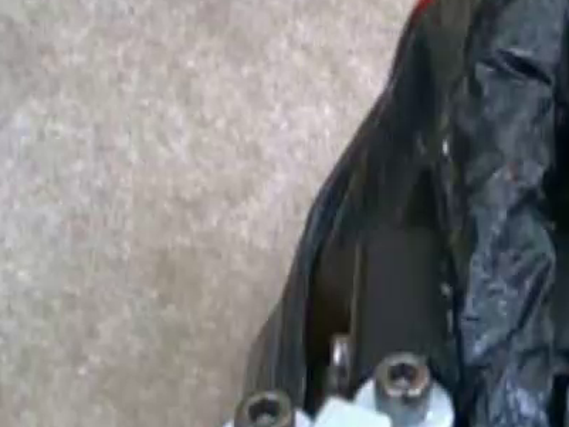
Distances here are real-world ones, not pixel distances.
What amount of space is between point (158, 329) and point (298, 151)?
0.165m

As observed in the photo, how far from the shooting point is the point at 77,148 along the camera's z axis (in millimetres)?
470

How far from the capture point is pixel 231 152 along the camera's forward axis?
1.692 feet

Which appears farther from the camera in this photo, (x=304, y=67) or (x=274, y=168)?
(x=304, y=67)

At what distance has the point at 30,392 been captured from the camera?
390 millimetres

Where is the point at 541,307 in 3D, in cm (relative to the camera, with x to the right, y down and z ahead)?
(3.5, 1.0, 9.1)

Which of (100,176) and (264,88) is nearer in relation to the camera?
(100,176)

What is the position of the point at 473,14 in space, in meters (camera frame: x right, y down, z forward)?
(0.032, -0.026, 0.116)

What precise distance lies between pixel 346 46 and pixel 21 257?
1.021 ft

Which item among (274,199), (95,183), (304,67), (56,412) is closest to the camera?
(56,412)

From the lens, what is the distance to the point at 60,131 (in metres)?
0.471

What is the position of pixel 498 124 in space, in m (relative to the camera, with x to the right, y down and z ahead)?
(0.033, -0.010, 0.103)

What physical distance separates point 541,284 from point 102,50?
1.503 feet

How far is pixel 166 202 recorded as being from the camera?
47.5 centimetres

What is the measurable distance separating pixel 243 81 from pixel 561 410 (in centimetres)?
47.8

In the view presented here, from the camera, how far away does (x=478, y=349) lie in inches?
3.50

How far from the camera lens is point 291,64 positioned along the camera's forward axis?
22.94 inches

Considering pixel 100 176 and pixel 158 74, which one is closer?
pixel 100 176

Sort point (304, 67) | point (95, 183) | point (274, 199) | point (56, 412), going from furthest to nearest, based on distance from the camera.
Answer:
point (304, 67)
point (274, 199)
point (95, 183)
point (56, 412)

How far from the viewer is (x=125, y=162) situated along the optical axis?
0.477 metres

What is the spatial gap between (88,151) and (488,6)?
0.390 metres

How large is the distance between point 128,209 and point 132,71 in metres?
0.090

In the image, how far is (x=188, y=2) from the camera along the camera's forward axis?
568 millimetres
